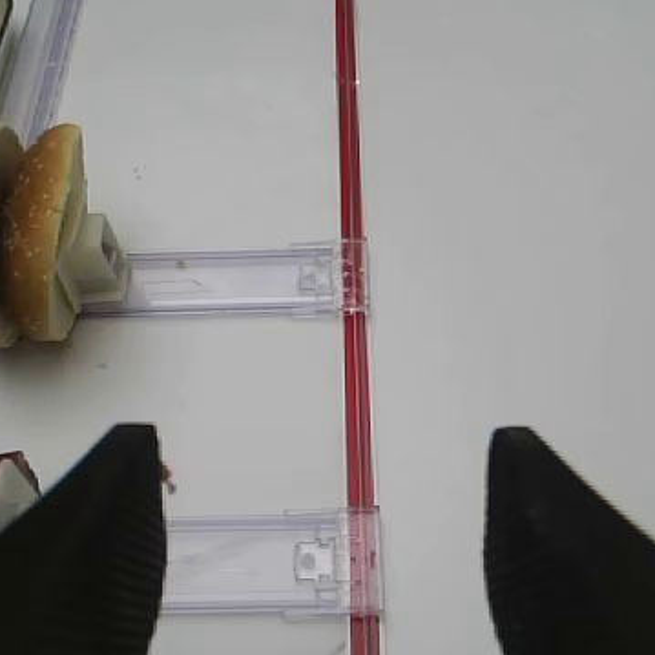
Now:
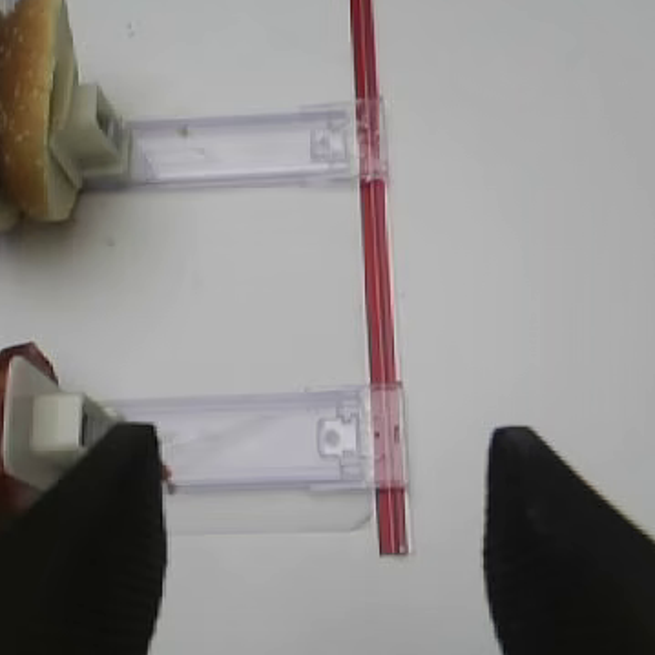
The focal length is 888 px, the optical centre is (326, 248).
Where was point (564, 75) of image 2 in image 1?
[535, 226]
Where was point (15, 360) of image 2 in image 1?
[4, 463]
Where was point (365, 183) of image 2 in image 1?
[349, 315]
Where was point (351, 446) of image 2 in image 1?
[327, 570]
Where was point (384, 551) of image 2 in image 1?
out of view
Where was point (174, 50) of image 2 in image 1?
[176, 192]
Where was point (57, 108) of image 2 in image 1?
[66, 231]
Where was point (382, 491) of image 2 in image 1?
[357, 619]
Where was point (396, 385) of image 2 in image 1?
[374, 510]
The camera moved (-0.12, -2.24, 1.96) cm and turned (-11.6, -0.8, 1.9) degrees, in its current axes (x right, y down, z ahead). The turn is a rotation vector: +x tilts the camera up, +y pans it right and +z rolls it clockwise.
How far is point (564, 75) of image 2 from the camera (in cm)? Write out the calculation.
Same point in image 1: (535, 226)
Lens distortion: small
Without the rotation = (535, 226) rotated by (11.6, 0.8, -1.9) degrees = (550, 35)
Disparity in y = 35 − 75 = -40 px
Pixels from centre = 35 − 248 = -213 px
Depth = (focal length × move down − pixels from centre × move ahead) / disparity = (888 × (-2.24) − (-213) × 1.96) / (-40) = (-1989.12 − (-417.48)) / (-40) = -1571.64 / (-40) = 39.3 cm
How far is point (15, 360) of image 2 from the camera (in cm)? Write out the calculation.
Same point in image 1: (4, 463)
Lens distortion: small
Without the rotation = (4, 463) rotated by (11.6, 0.8, -1.9) degrees = (31, 289)
Disparity in y = 289 − 360 = -71 px
Pixels from centre = 289 − 248 = 41 px
Depth = (focal length × move down − pixels from centre × move ahead) / disparity = (888 × (-2.24) − 41 × 1.96) / (-71) = (-1989.12 − 80.36) / (-71) = -2069.48 / (-71) = 29.1 cm
